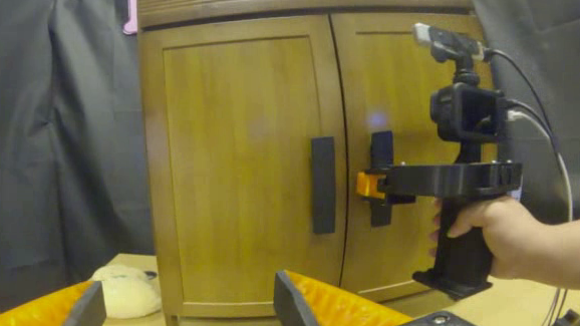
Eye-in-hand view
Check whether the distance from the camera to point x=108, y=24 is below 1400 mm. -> yes
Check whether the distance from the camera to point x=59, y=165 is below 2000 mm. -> yes
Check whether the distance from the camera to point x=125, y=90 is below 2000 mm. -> yes
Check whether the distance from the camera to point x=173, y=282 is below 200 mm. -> no
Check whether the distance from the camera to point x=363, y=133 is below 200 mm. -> no
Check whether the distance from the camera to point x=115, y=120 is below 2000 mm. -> yes
